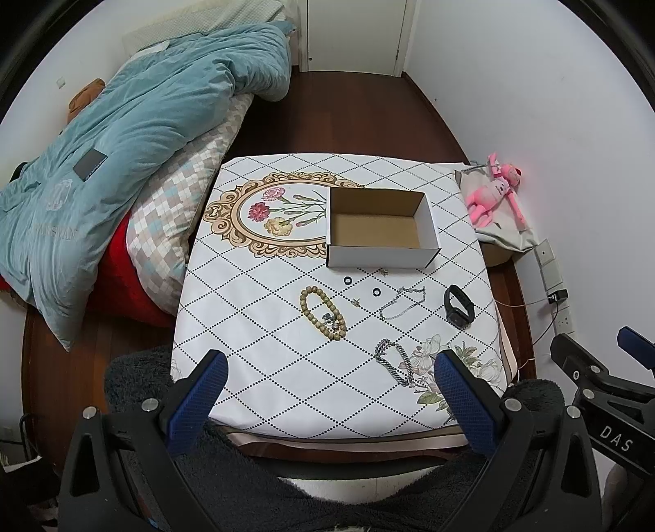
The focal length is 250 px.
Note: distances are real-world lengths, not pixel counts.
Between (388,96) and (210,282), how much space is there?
1.886 metres

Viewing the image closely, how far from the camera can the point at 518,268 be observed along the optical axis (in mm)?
827

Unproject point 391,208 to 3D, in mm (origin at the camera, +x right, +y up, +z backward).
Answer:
(117, 131, -452)

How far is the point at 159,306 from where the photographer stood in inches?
19.17

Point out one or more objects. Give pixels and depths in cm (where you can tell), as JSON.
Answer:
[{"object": "wooden bead bracelet", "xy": [322, 313]}, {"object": "thin silver chain", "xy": [401, 303]}, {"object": "teal duvet", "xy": [123, 163]}, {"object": "white diamond-pattern cloth", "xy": [262, 327], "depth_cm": 37.6}, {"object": "thick silver chain bracelet", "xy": [394, 361]}, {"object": "empty open cardboard box", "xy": [383, 228], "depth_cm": 45.7}]

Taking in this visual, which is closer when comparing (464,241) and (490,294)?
(490,294)

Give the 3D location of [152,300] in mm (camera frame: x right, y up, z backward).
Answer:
(-407, -51, -470)

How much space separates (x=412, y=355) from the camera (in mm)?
366

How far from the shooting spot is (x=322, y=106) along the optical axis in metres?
1.384

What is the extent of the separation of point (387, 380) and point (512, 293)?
855 millimetres

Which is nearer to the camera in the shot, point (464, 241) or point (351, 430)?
point (351, 430)

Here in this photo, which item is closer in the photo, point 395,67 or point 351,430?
point 351,430

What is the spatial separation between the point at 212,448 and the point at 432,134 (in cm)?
176.2

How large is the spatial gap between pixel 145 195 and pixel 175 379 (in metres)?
0.394

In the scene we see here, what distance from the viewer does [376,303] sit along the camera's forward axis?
40.0cm

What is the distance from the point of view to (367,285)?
1.350 ft

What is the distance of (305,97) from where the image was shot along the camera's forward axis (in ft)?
4.722

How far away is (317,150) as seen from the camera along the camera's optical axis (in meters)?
1.175
